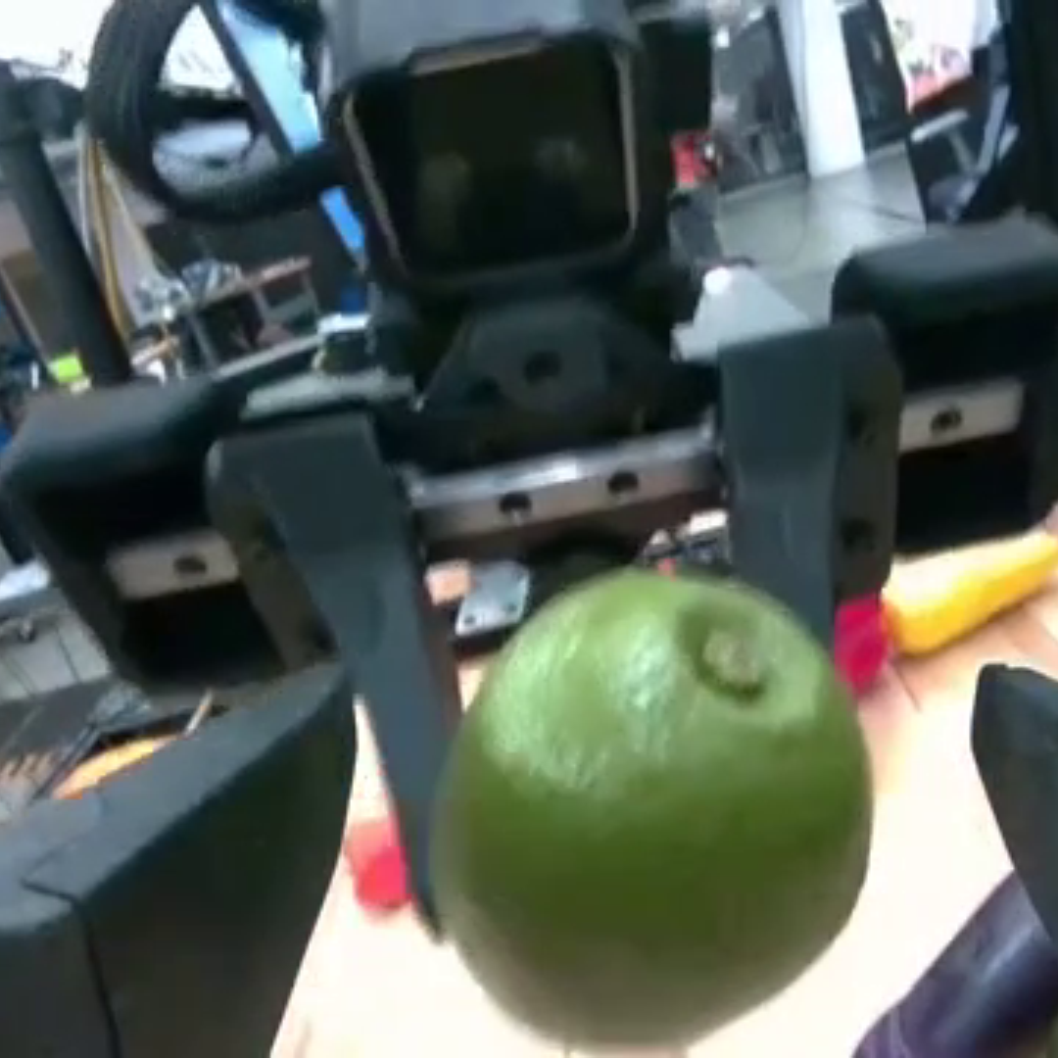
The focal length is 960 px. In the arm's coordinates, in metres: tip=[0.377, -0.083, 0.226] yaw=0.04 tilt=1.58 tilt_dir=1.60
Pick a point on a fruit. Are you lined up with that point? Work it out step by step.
Fruit: at (653, 803)
Spot straight below the gripper: (672, 703)
Error right in the image: about -0.003 m
Error up in the image: about -0.025 m
Image right, in the arm's axes = (cos(yaw), sin(yaw)) = (cos(0.04), sin(0.04)) = (0.999, 0.040)
Image up, in the arm's axes = (-sin(yaw), cos(yaw)) = (-0.040, 0.999)
Move = error right * image right + error up * image up = -0.003 * (0.999, 0.040) + (-0.025) * (-0.040, 0.999) = (-0.002, -0.025) m
Target = tip + move = (0.377, -0.083) + (-0.002, -0.025) = (0.375, -0.108) m
Length of the move = sqrt((-0.002)^2 + (-0.025)^2) = 0.025 m
Lined up (within 0.02 m)? 0.025 >= 0.02, so no
